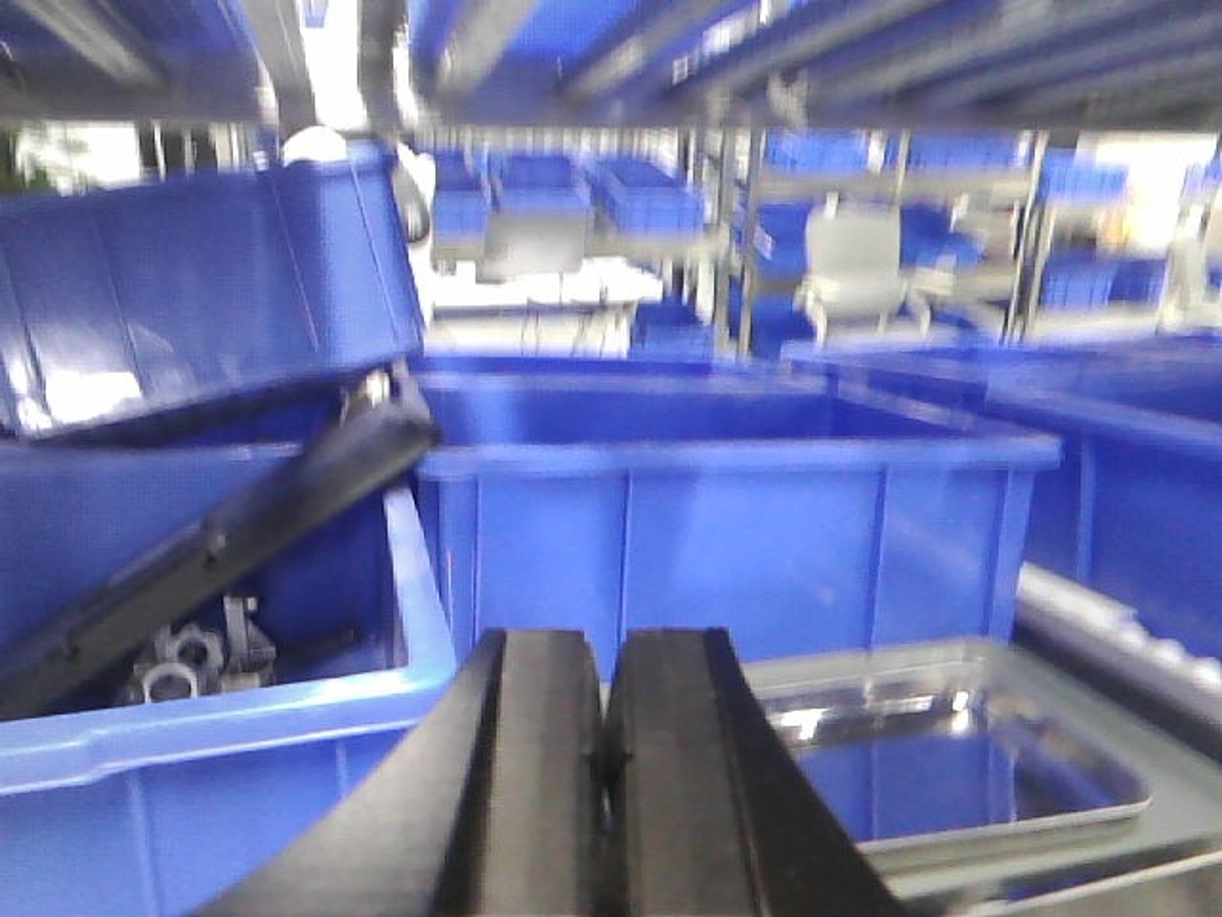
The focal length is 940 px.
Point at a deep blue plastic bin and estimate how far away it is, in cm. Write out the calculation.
Pixel: (201, 291)
Opposite edges: (184, 179), (216, 408)
Size in pixels = sqrt((216 - 184)^2 + (408 - 179)^2) = 231 px
True size: about 18.1 cm
Distance from the camera = focal length * true size / size in pixels = 940 * 18.1 / 231 = 73.7 cm
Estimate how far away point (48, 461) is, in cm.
66.7
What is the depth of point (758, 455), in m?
0.651
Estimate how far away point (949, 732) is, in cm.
61.5
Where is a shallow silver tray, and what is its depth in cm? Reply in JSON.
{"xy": [875, 734], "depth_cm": 61.6}
